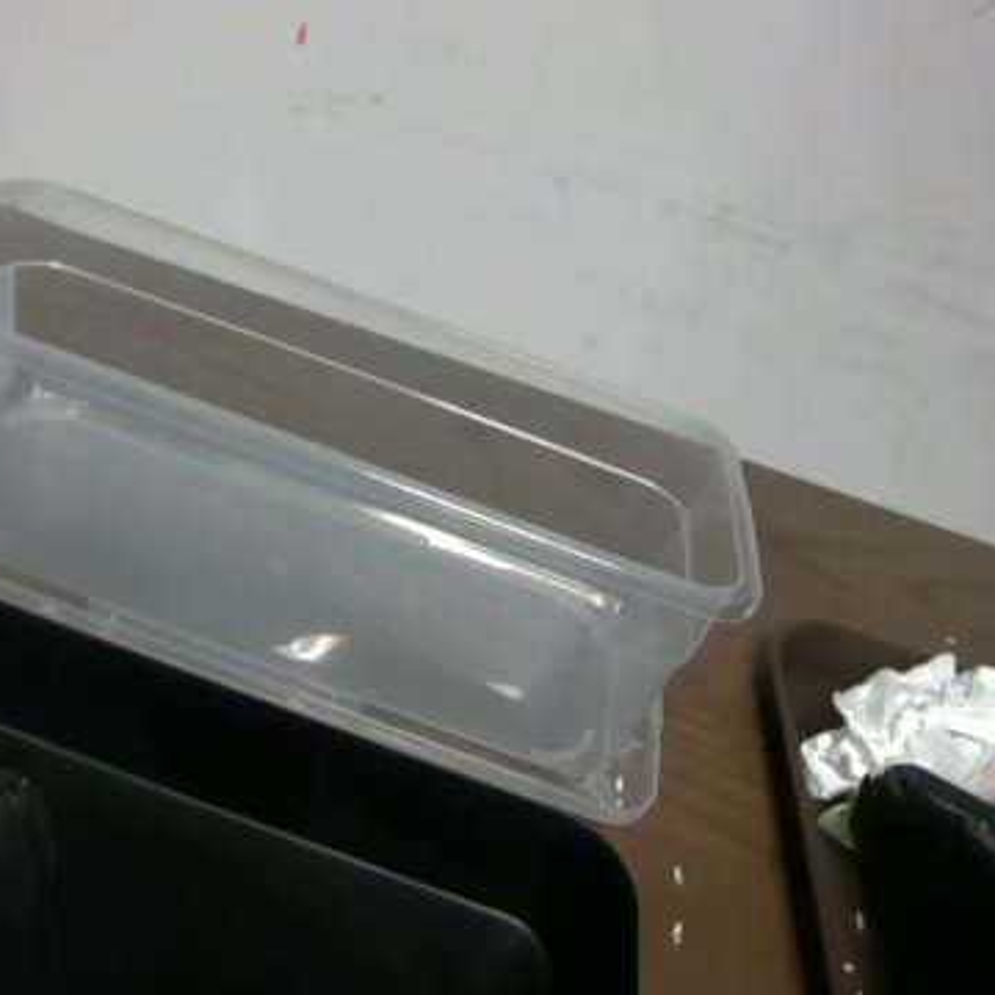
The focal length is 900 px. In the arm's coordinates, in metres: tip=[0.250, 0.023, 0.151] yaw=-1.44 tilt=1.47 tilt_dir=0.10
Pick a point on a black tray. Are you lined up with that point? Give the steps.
Black tray: pixel (286, 860)
Spot straight below the gripper: below the image
Offset right in the image ≈ 0.002 m
Offset up in the image ≈ 0.109 m
Image right, in the arm's axes = (cos(yaw), sin(yaw)) = (cos(-1.44), sin(-1.44)) = (0.130, -0.991)
Image up, in the arm's axes = (-sin(yaw), cos(yaw)) = (0.991, 0.130)
Move = offset right × image right + offset up × image up = 0.002 × (0.130, -0.991) + 0.109 × (0.991, 0.130) = (0.108, 0.012) m
New position = tip + move = (0.250, 0.023) + (0.108, 0.012) = (0.358, 0.035) m
Distance to move = √(0.108² + 0.012²) = 0.109 m
Lined up (within 0.02 m)? 0.109 ≥ 0.02, so no
